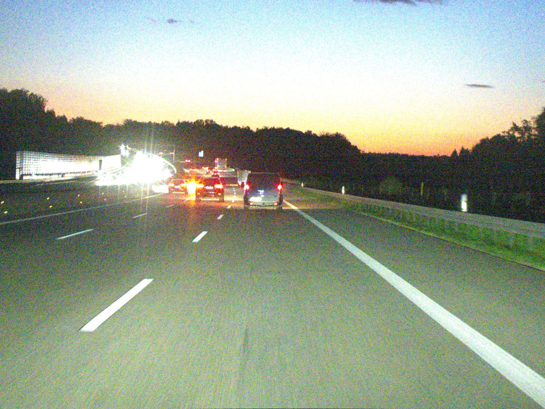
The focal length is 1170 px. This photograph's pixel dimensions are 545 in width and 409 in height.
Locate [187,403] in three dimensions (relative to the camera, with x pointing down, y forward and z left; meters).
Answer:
(1.38, 8.19, 0.59)

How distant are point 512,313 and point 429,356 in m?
3.80

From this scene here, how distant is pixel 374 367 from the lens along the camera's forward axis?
983 centimetres

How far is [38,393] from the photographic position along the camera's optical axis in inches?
333

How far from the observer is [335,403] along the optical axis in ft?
27.0

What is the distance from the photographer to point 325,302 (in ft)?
49.2

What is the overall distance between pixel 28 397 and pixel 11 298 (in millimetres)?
7045

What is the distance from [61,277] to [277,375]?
9.43 meters

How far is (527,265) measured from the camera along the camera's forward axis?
74.7 feet

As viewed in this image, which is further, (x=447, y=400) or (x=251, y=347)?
(x=251, y=347)

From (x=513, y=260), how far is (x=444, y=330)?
11964 mm

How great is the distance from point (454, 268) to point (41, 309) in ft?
32.5

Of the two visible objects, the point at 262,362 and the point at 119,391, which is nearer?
the point at 119,391

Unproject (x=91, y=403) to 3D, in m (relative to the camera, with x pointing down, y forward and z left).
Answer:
(1.37, 8.10, 1.25)

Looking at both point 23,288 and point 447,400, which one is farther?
point 23,288

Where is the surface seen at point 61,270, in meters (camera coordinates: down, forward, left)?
(1.09, 19.64, 3.54)

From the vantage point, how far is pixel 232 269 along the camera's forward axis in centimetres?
2056

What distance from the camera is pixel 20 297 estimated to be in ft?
49.7

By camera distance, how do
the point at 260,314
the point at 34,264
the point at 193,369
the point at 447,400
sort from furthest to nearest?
the point at 34,264 > the point at 260,314 > the point at 193,369 > the point at 447,400

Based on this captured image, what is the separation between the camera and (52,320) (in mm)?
12718

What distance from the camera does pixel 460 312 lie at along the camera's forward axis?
1415 centimetres

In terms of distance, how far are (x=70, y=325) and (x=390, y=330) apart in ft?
11.2

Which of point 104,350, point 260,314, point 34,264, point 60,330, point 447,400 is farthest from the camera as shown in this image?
point 34,264
